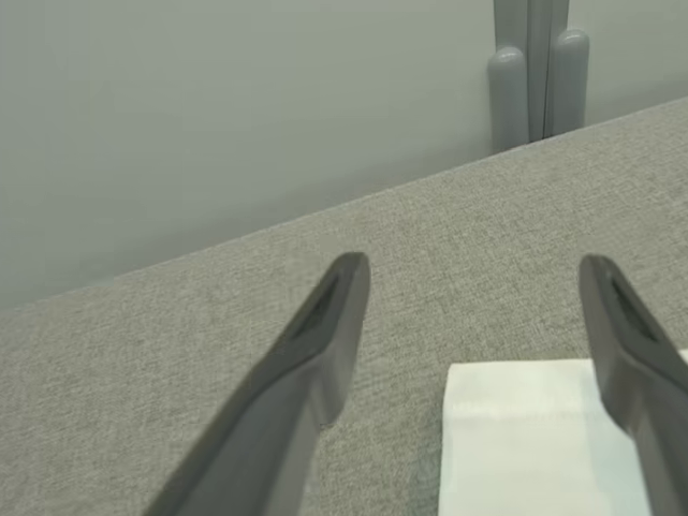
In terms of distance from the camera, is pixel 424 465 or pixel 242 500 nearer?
pixel 242 500

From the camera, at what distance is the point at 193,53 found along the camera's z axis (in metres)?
0.450

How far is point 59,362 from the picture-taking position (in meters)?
0.219

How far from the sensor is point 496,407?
0.152 metres

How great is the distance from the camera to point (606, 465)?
13.3 centimetres

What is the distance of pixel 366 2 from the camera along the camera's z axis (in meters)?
0.432

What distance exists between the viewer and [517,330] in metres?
0.171

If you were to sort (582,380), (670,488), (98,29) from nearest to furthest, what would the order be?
(670,488) → (582,380) → (98,29)

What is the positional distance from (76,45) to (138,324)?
30.8cm

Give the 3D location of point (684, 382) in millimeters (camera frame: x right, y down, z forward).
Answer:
(49, 18, 68)

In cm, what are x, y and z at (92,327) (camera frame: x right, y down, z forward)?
(-9.5, 2.7, 22.7)

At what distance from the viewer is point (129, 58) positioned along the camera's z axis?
0.447m

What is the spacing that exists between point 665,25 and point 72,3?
0.523m

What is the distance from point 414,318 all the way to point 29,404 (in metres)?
0.139

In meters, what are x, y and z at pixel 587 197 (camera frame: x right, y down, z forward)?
(0.100, -0.025, 0.202)

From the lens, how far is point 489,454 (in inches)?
5.74

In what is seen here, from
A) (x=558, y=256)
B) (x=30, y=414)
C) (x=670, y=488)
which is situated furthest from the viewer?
(x=30, y=414)

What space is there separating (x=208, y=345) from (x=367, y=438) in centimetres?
7.2

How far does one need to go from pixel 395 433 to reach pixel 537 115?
18.65 inches

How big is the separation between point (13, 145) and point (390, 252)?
41.6 centimetres

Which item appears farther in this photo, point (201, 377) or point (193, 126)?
point (193, 126)

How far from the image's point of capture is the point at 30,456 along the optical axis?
19.4cm
